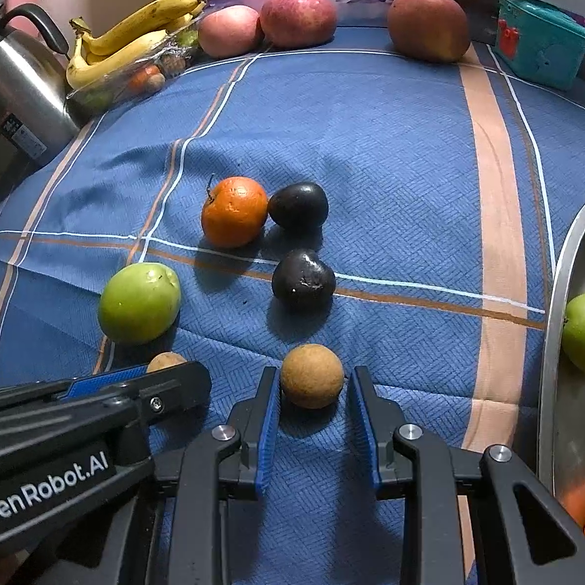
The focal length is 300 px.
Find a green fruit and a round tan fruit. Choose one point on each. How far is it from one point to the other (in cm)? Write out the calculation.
Green fruit: pixel (139, 303), depth ≈ 12.5 cm
Round tan fruit: pixel (312, 372), depth ≈ 11.1 cm
Offset across the image ≈ 8.4 cm
Depth offset = 12.5 - 11.1 = 1.4 cm
Total distance = √(offset across the image² + depth offset²) = √(8.4² + 1.4²) = 8.5 cm
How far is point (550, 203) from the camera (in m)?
0.13
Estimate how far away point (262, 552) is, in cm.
10.5
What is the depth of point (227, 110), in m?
0.21
